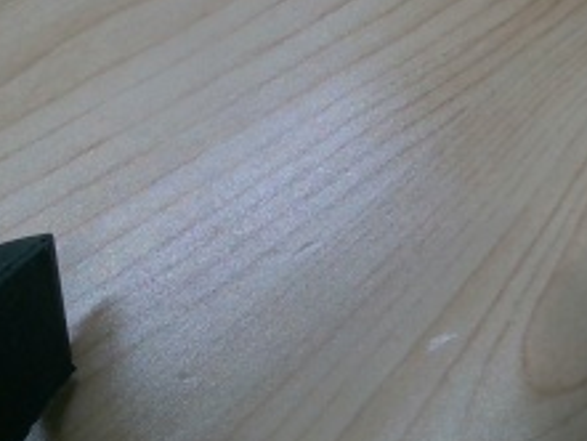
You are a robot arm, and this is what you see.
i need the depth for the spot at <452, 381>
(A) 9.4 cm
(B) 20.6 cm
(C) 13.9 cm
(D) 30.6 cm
(A) 9.4 cm
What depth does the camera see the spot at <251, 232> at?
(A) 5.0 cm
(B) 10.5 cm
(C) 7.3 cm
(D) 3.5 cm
(B) 10.5 cm
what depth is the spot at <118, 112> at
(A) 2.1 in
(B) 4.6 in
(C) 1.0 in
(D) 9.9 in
(B) 4.6 in
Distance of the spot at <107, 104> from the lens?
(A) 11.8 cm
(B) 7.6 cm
(A) 11.8 cm
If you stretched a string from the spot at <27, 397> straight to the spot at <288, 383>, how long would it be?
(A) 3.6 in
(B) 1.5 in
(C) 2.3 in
(B) 1.5 in
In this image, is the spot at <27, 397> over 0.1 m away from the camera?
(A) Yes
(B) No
(B) No
